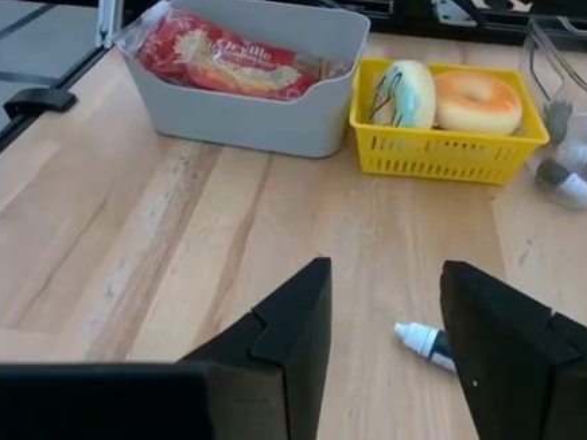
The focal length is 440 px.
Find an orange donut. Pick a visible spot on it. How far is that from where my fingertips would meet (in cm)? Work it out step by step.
Where the fingertips would meet: pixel (385, 274), depth ≈ 10.9 cm
Orange donut: pixel (478, 100), depth ≈ 35.4 cm
Forward = object depth - fingertip depth = 35.4 - 10.9 = 24.5 cm
Right of the fingertips ≈ 10.0 cm
Down from the fingertips ≈ -10.1 cm
Straight-line distance = √(forward² + right² + down²) = √(24.5² + 10.0² + (-10.1)²) = 28.3 cm
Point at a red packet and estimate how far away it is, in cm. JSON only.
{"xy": [226, 53], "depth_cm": 39.3}
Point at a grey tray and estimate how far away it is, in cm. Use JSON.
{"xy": [248, 117], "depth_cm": 36.3}
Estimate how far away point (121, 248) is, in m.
0.306
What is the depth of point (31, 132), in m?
0.393
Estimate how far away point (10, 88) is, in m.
1.898
